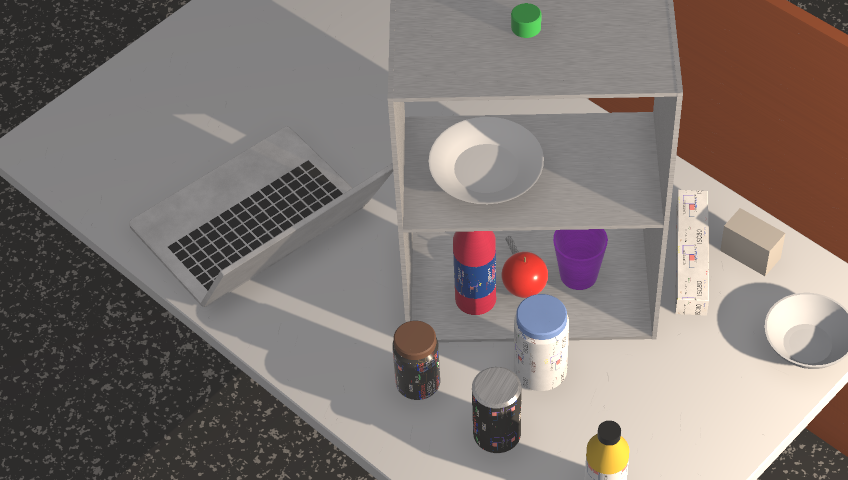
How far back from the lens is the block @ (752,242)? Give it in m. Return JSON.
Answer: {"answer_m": 2.6}
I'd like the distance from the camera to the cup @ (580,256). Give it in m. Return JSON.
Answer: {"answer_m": 2.7}
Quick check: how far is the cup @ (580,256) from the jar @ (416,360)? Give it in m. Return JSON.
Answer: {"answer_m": 0.3}
